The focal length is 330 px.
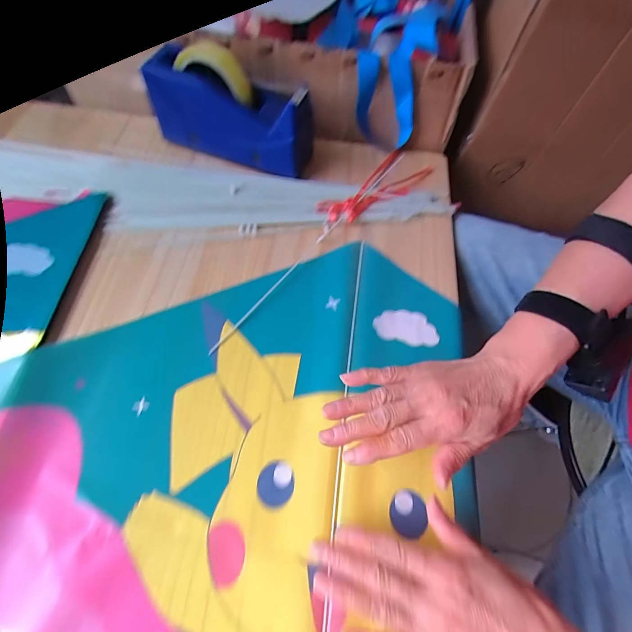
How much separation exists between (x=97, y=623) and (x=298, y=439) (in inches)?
7.77

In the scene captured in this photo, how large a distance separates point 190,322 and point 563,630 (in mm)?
376

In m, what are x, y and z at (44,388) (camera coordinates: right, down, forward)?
(-0.257, 0.068, 0.317)

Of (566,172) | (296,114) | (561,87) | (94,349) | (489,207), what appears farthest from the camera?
(489,207)

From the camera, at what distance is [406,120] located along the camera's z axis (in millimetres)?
467

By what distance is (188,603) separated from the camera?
0.854ft

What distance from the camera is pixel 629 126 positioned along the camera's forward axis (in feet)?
1.51

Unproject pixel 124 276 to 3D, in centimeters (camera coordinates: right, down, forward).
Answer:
(-22.3, -4.6, 39.1)

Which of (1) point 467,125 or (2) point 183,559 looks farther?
(1) point 467,125

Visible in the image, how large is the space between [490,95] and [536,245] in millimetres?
221

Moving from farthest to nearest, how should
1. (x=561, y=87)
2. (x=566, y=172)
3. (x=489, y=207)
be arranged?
1. (x=489, y=207)
2. (x=566, y=172)
3. (x=561, y=87)

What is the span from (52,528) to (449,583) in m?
0.31

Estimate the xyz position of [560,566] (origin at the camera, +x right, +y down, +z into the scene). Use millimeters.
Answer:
(244, 251, 335)

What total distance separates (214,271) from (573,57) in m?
0.51

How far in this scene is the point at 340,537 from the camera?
256 millimetres

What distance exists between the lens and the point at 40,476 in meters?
0.29

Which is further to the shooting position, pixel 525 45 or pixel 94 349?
pixel 525 45

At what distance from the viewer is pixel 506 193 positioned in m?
0.58

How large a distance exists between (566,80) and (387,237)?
0.989 ft

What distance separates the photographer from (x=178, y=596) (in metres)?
0.26

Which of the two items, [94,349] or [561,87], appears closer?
[94,349]

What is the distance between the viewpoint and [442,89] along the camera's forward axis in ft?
1.46

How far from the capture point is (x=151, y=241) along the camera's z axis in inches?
15.45
